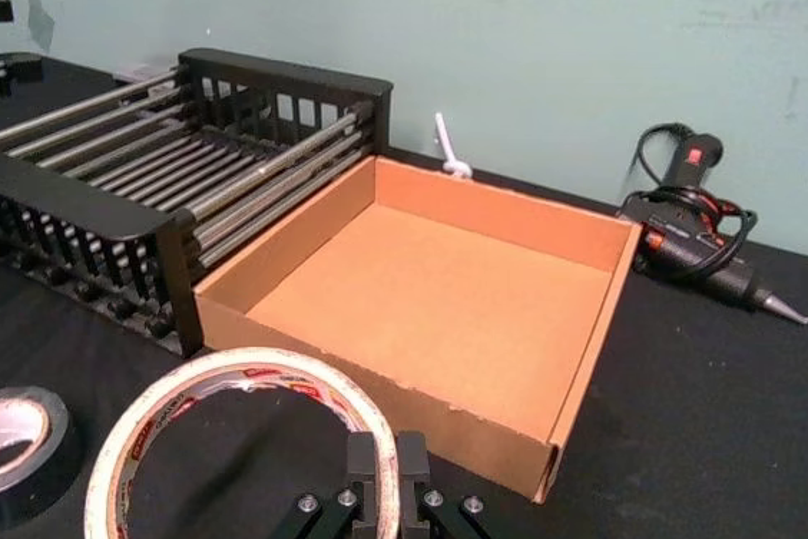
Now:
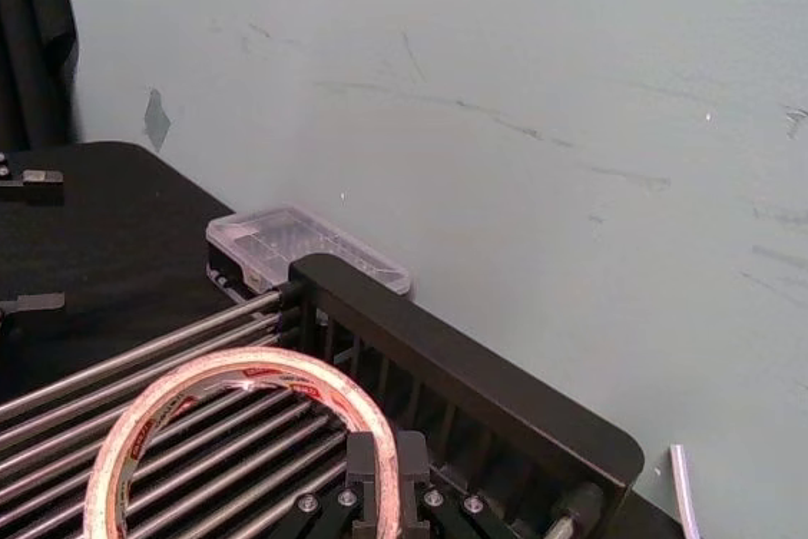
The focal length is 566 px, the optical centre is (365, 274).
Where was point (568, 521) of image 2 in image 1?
[352, 113]
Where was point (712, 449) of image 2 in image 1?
[454, 108]
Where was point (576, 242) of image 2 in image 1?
[356, 4]
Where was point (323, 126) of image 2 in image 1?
out of view
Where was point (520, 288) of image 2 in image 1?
[334, 50]
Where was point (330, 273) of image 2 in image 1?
[206, 54]
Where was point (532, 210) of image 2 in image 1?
out of view
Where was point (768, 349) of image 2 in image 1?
[460, 30]
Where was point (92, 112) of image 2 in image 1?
out of view
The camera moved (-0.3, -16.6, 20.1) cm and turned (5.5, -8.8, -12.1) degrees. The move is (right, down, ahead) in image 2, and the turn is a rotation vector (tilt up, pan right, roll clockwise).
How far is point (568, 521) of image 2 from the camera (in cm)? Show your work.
In image 1: (352, 113)
Lens distortion: small
With the camera's turn undone = (352, 113) rotated by (-5.5, 8.8, 12.1) degrees = (466, 178)
Parallax in y = 178 − 521 = -343 px
Pixels from centre = 178 − 274 = -96 px
Depth = (focal length × move down − pixels from centre × move ahead) / parallax = (566 × (-16.6) − (-96) × 20.1) / (-343) = (-9395.6 − (-1929.6)) / (-343) = -7466 / (-343) = 21.8 cm
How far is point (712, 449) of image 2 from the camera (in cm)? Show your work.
In image 1: (454, 108)
Lens distortion: small
With the camera's turn undone = (454, 108) rotated by (-5.5, 8.8, 12.1) degrees = (571, 192)
Parallax in y = 192 − 449 = -257 px
Pixels from centre = 192 − 274 = -82 px
Depth = (focal length × move down − pixels from centre × move ahead) / parallax = (566 × (-16.6) − (-82) × 20.1) / (-257) = (-9395.6 − (-1648.2)) / (-257) = -7747.4 / (-257) = 30.1 cm
